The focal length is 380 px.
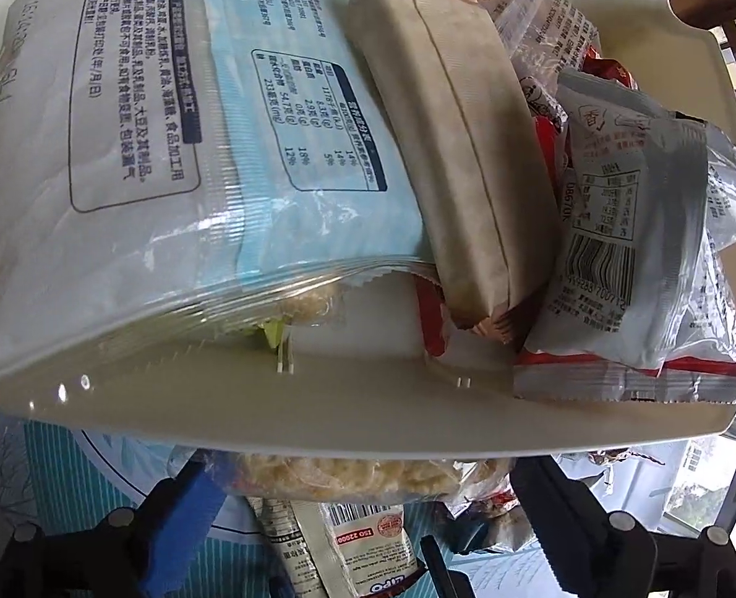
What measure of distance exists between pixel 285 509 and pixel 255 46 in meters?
0.16

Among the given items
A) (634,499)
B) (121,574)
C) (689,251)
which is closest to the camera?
(121,574)

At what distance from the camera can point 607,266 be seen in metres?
0.09

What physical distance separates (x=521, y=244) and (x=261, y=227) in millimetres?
78

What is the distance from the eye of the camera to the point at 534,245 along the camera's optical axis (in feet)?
0.37

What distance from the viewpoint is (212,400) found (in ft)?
0.25

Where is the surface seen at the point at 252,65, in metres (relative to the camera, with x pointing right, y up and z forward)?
(-0.026, 0.055, 0.073)

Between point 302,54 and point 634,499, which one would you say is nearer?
point 302,54

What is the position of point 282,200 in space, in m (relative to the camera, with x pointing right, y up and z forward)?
(-0.017, 0.020, 0.073)

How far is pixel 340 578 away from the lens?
0.13 meters

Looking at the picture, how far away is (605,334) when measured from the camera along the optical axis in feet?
0.30

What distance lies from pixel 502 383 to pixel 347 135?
9.8cm

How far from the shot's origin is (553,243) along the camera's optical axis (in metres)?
0.12

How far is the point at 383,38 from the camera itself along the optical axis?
9.1 centimetres

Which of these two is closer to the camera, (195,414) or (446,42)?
(195,414)

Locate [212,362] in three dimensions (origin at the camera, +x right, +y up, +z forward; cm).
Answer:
(-4.7, -1.9, 10.8)

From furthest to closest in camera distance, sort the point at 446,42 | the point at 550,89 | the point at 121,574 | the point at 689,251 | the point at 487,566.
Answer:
the point at 487,566
the point at 550,89
the point at 446,42
the point at 689,251
the point at 121,574

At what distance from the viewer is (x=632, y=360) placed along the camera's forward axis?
0.09 metres

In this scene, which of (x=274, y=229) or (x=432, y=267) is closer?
(x=274, y=229)

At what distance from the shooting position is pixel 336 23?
0.10m

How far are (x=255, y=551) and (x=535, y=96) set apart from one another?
0.766ft

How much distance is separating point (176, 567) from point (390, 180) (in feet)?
0.35
